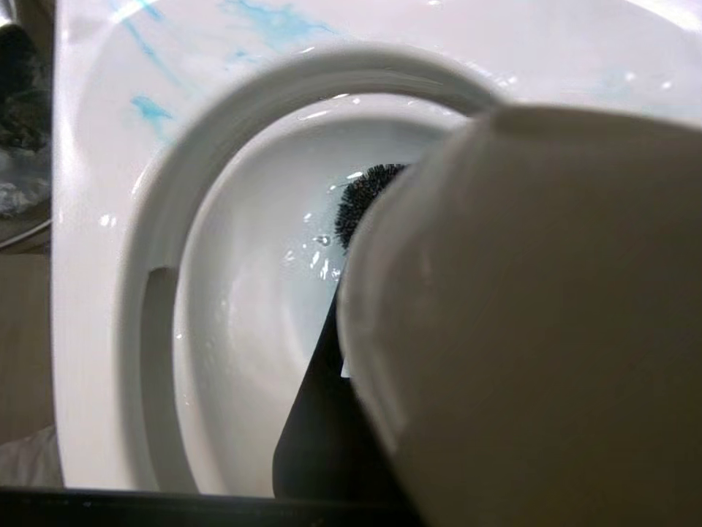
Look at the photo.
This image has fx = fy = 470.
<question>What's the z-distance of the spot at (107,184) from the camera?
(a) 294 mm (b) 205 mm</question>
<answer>a</answer>
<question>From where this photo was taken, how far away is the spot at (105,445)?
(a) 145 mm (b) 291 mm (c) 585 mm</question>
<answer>b</answer>
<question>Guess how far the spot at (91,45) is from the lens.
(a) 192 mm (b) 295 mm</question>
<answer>b</answer>
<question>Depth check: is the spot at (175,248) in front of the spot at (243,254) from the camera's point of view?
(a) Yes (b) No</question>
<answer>a</answer>
